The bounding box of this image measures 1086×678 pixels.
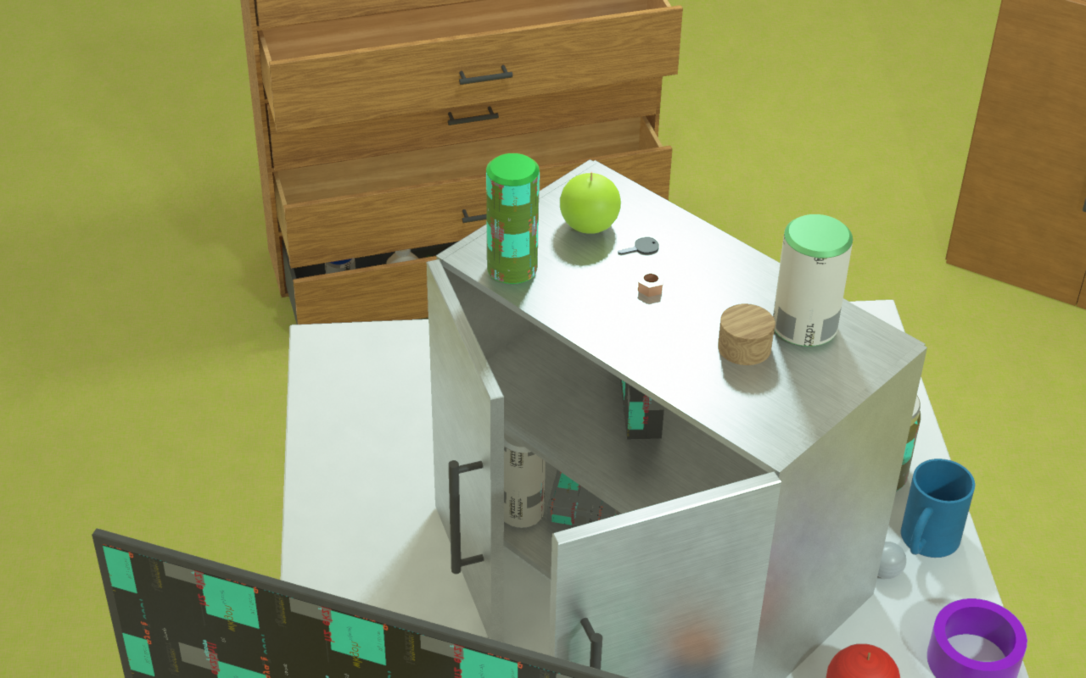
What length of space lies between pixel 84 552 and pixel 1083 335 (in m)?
2.011

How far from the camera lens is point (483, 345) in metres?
1.983

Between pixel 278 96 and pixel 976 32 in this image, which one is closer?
pixel 278 96

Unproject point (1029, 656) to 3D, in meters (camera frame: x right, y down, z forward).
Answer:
(0.822, 0.537, 2.963)

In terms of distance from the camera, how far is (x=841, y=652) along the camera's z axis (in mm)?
1865

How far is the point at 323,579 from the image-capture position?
2.008 metres

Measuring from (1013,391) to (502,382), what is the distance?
69.63 inches

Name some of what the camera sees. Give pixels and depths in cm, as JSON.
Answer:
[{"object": "can", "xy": [812, 280], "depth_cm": 168.9}]

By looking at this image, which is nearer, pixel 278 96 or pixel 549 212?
pixel 549 212

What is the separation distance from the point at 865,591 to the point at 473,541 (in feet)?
1.477

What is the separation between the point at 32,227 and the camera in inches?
149.25

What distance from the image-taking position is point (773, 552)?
170.4 cm

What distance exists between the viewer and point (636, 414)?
188.5 cm

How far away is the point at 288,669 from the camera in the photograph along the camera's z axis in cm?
148.1

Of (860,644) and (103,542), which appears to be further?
(860,644)

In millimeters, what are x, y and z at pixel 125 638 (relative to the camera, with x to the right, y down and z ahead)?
(-366, 263, 1535)

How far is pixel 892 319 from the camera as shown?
7.761 feet

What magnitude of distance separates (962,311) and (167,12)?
2.147m
